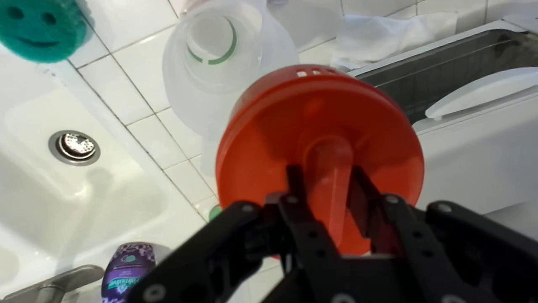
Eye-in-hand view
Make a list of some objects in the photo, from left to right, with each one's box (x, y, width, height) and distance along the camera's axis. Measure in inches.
- green smiley sponge: [0, 0, 86, 63]; 14.9 in
- white sink: [0, 54, 203, 244]; 31.0 in
- metal sink strainer: [49, 130, 51, 36]; 30.3 in
- purple soap bottle: [101, 242, 55, 61]; 26.3 in
- clear plastic container: [163, 0, 135, 175]; 16.8 in
- white paper towel: [331, 12, 127, 57]; 19.0 in

